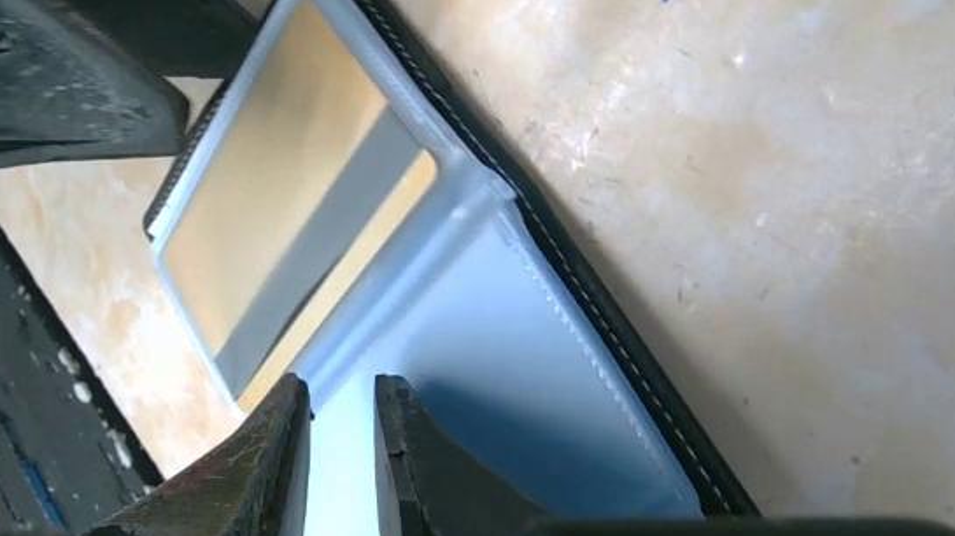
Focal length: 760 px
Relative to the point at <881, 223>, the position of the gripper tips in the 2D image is lower.
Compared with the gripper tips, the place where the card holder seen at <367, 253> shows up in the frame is higher.
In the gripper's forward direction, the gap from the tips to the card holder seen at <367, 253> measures 25 millimetres.
